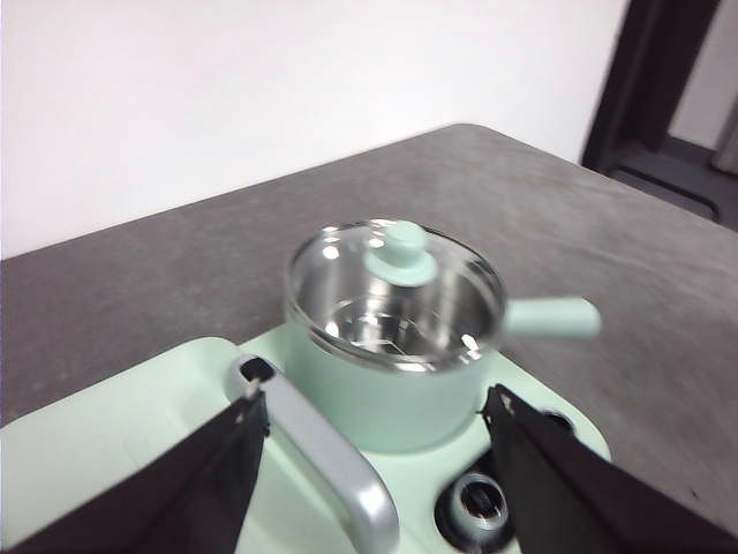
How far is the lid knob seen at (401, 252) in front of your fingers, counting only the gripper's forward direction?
22.4 centimetres.

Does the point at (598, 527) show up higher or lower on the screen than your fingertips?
Lower.

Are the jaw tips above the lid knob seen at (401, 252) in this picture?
No.

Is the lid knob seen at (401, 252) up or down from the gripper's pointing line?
Down.

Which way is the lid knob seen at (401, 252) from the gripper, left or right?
Right.

